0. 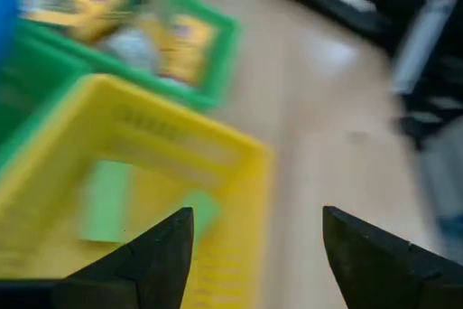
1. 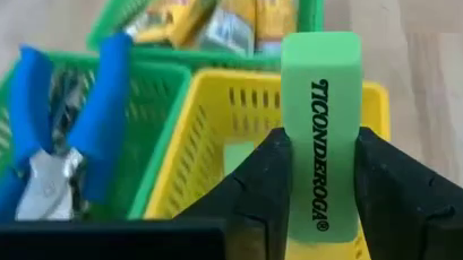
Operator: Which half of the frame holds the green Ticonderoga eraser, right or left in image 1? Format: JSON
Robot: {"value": "right"}
